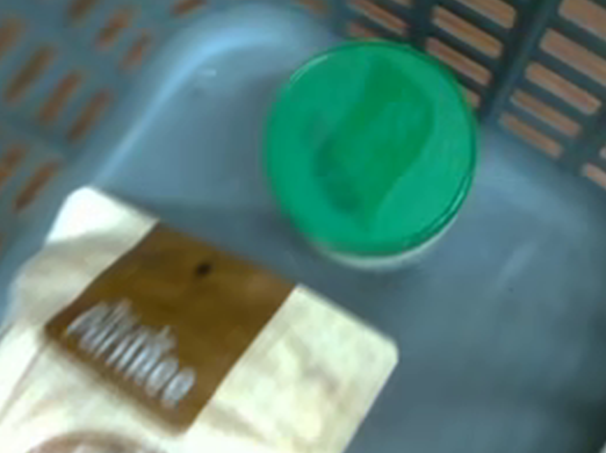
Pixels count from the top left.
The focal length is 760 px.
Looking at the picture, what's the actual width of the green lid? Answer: About 61 millimetres.
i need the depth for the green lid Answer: Approximately 220 millimetres.
